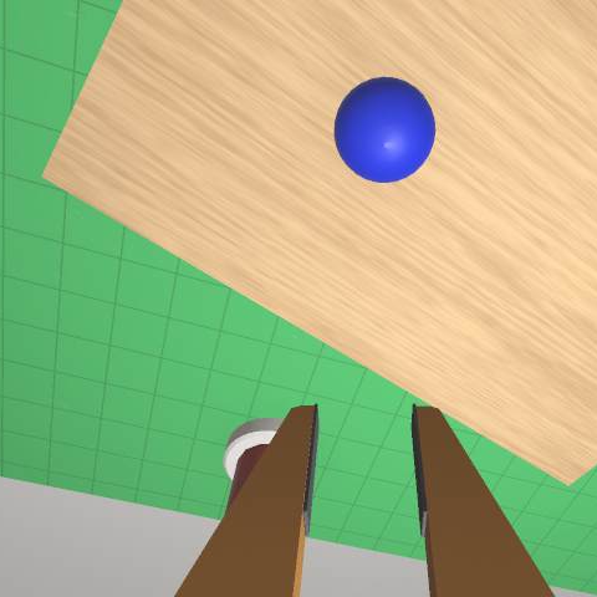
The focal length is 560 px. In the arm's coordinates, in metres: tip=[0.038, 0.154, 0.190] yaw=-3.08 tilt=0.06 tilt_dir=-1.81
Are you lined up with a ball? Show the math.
Ball: pixel (384, 129)
Going straight down, the gripper lands at: (358, 105)
Gap right in the picture ≈ 0.016 m
Gap up in the picture ≈ -0.011 m
Picture right, in the arm's axes = (cos(yaw), sin(yaw)) = (cos(-3.08), sin(-3.08)) = (-0.998, -0.062)
Picture up, in the arm's axes = (-sin(yaw), cos(yaw)) = (0.062, -0.998)
Move = gap right * picture right + gap up * picture up = 0.016 * (-0.998, -0.062) + (-0.011) * (0.062, -0.998) = (-0.017, 0.010) m
Goal = tip + move = (0.038, 0.154) + (-0.017, 0.010) = (0.021, 0.164) m
Length of the move = sqrt((-0.017)^2 + 0.010^2) = 0.01972 m
Lined up (within 0.02 m)? 0.01972 < 0.02, so yes
